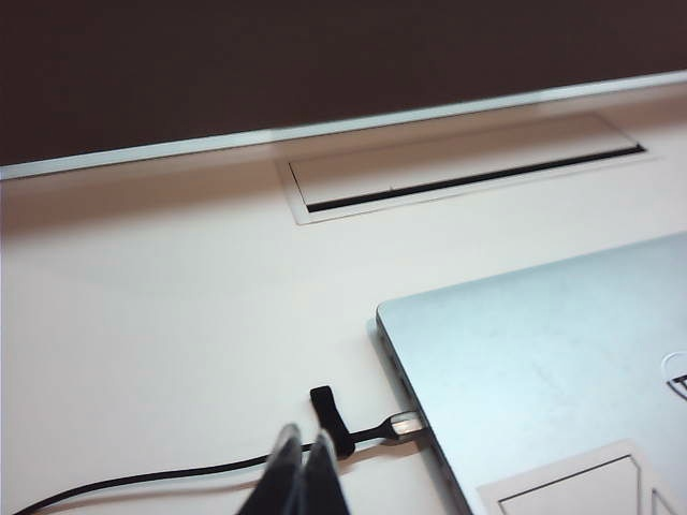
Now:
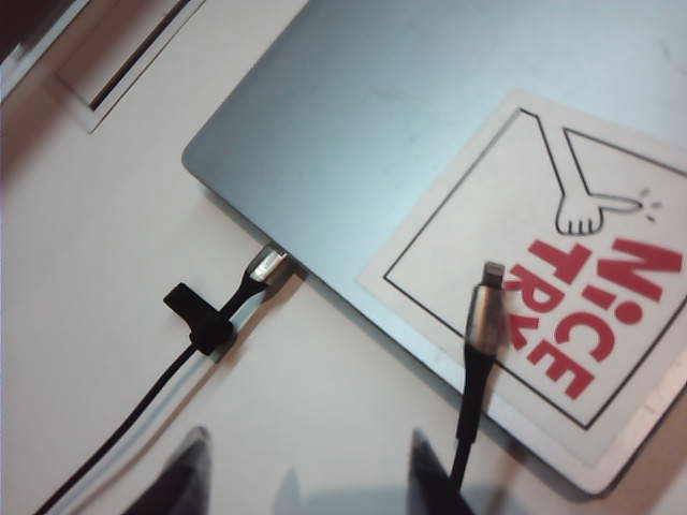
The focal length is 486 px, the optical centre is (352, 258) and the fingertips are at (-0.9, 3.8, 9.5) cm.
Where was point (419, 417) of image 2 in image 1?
out of view
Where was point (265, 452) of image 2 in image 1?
out of view
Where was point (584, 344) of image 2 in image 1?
out of view
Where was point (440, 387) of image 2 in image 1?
out of view
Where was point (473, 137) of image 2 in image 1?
[593, 451]
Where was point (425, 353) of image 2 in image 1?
out of view
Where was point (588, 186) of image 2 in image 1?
out of view
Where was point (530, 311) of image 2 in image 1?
out of view
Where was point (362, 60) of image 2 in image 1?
[535, 341]
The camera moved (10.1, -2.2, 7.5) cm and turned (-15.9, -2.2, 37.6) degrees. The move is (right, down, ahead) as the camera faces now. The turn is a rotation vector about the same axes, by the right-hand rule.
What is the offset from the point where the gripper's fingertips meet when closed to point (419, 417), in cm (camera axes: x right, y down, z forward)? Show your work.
Match in image 1: out of view, so can't triangulate
Depth by eye ≈ 16.4 cm
Right of the camera = (x - centre x) × depth / focal length = (419 - 352) × 16.4 / 486 = 2.3 cm
Down from the camera = (y - centre y) × depth / focal length = (417 - 258) × 16.4 / 486 = 5.4 cm
Offset = (right, down, depth) - fingertips = (2.3, 5.4, 16.4) - (-0.9, 3.8, 9.5) = (3.2, 1.6, 6.9) cm
Would closing now pinch that exact spot? no
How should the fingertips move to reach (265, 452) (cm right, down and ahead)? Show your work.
Match in image 1: out of view, so can't triangulate
Depth by eye ≈ 18.3 cm
Right of the camera = (x - centre x) × depth / focal length = (265 - 352) × 18.3 / 486 = -3.3 cm
Down from the camera = (y - centre y) × depth / focal length = (452 - 258) × 18.3 / 486 = 7.3 cm
Offset = (right, down, depth) - fingertips = (-3.3, 7.3, 18.3) - (-0.9, 3.8, 9.5) = (-2.4, 3.5, 8.8) cm
Would closing now pinch that exact spot? no
